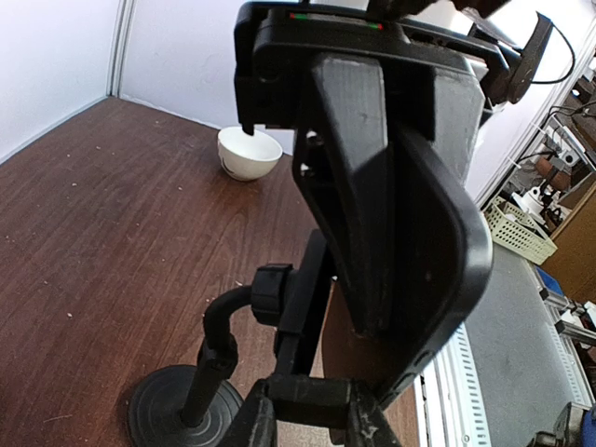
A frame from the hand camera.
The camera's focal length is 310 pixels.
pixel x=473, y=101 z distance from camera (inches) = 3.1
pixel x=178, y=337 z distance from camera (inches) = 11.7
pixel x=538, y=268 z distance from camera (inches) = 31.8
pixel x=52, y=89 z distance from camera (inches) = 16.9
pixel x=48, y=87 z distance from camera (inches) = 16.4
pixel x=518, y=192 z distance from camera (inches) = 47.8
